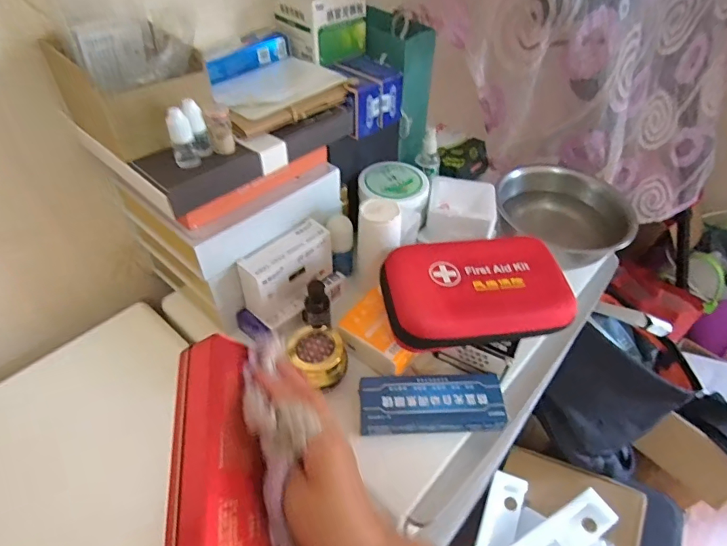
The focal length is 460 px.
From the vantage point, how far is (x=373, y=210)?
1.752 ft

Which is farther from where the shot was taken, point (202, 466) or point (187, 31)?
point (187, 31)

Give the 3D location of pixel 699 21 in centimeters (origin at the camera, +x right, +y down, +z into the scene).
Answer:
(55.7, -41.7, 71.2)

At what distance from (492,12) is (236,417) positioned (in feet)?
1.647

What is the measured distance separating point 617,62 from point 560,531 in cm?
96.6

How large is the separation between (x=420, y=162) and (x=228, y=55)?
12.20 inches

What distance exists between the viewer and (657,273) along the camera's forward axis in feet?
4.457

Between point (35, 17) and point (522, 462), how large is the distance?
1191 mm

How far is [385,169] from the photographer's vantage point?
0.633m

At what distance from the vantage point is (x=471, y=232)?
59.2 centimetres

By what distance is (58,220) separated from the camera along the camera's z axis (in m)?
0.517

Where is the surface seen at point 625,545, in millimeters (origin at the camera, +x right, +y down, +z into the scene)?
(597, 618, 988)

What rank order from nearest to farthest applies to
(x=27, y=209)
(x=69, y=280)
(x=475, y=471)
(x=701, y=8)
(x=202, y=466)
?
(x=202, y=466) < (x=27, y=209) < (x=69, y=280) < (x=701, y=8) < (x=475, y=471)

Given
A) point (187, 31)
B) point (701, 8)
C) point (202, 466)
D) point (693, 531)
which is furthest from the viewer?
point (693, 531)

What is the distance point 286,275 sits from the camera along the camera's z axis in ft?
1.728

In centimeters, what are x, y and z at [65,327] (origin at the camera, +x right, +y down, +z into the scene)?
(-35.3, 6.5, 57.5)

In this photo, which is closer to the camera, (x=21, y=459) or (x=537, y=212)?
(x=21, y=459)

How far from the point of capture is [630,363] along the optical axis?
3.163 feet

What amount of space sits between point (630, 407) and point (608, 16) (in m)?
0.842

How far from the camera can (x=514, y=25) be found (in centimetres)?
51.9

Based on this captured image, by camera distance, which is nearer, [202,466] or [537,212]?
[202,466]

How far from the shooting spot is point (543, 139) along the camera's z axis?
70.4cm

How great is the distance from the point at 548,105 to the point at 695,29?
1.052 feet
